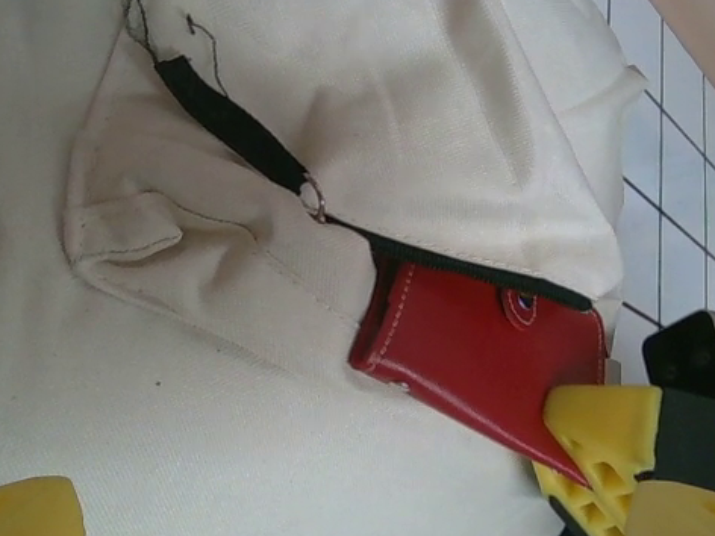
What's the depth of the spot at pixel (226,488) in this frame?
17.0 cm

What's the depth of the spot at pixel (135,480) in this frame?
15.6 cm

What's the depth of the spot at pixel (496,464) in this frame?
23.7 cm

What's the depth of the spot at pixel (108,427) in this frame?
15.1 cm

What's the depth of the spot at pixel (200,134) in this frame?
15.9 cm

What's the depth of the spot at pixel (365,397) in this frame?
19.1 cm

